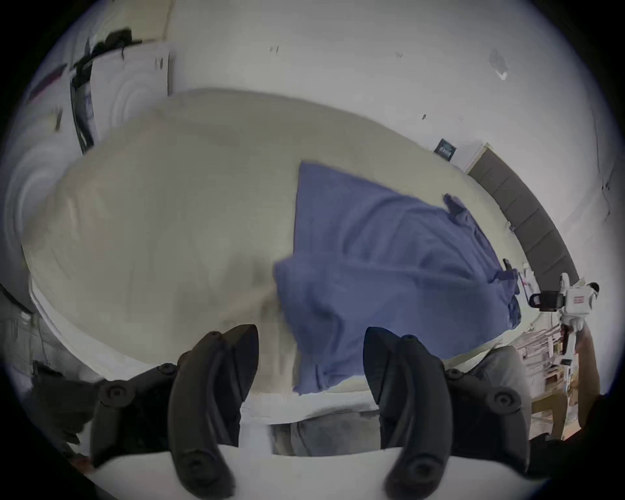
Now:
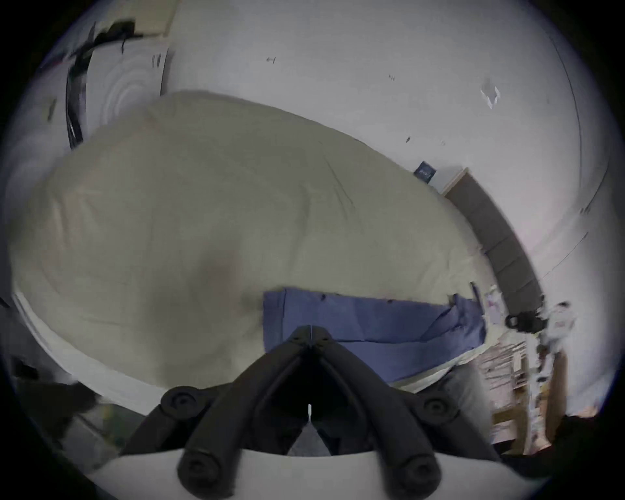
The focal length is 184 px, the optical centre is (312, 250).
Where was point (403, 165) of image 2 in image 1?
[422, 144]
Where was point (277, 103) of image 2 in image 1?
[286, 93]
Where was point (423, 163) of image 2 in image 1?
[442, 141]
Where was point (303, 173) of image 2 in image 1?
[320, 151]
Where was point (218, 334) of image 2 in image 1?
[234, 313]
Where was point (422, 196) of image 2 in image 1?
[445, 173]
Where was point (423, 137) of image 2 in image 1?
[439, 113]
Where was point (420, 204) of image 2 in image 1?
[444, 180]
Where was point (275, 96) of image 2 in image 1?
[283, 86]
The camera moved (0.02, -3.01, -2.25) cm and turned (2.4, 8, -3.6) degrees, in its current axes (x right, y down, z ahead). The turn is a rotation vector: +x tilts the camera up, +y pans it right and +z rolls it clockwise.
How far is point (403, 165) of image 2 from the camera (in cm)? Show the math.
Match in image 1: (422, 144)
Lens distortion: too large to triangulate
Depth by eye ≈ 116.8 cm
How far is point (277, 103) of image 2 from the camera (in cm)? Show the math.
Match in image 1: (286, 93)
Lens distortion: too large to triangulate
Depth by eye ≈ 83.0 cm
